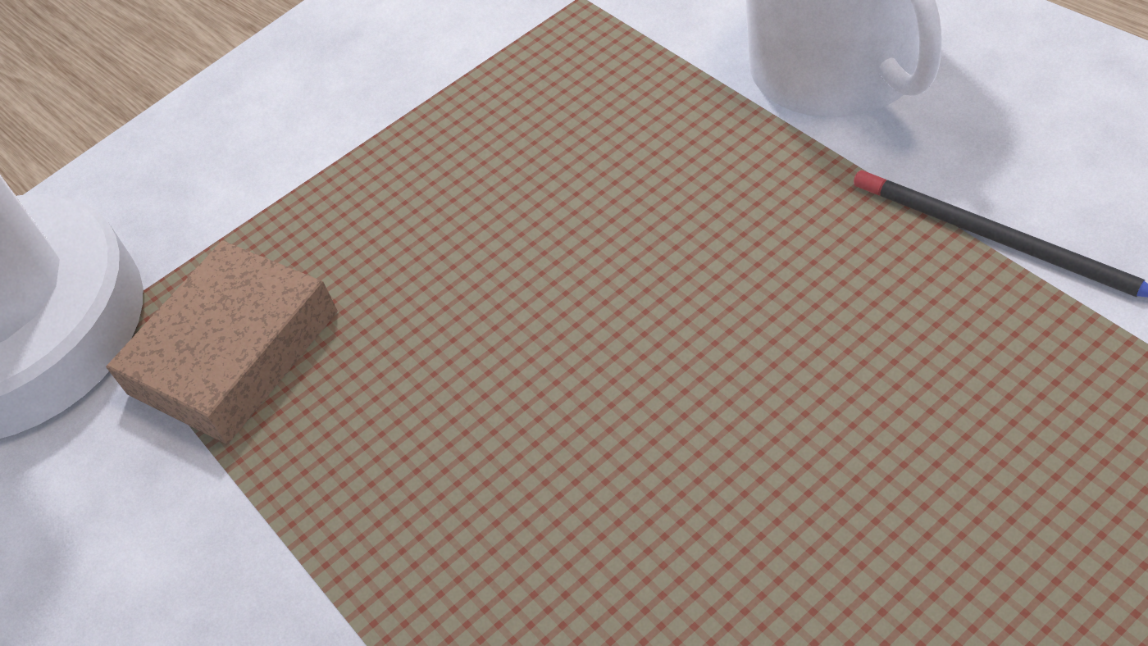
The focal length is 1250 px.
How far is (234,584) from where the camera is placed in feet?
1.71

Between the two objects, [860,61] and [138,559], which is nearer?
[138,559]

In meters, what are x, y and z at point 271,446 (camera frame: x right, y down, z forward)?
(-0.136, 0.055, 0.561)

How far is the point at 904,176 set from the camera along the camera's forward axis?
1.968 ft

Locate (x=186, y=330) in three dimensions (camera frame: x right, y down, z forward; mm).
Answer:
(-180, 4, 578)

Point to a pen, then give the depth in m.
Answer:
(1004, 234), 0.559 m

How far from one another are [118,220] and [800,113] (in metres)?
0.36

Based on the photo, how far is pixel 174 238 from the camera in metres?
0.65

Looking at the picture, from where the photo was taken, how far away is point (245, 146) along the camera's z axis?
27.15 inches

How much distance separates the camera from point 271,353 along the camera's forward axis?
56.9 cm

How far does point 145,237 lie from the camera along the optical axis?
0.66 meters

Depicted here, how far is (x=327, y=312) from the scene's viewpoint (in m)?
0.60

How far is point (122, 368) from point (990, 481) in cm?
38.1

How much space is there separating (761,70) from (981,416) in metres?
0.22

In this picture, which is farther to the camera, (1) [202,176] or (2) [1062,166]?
(1) [202,176]

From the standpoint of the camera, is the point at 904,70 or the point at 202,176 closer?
the point at 904,70

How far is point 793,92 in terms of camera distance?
629 mm

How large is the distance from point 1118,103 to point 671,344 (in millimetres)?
254
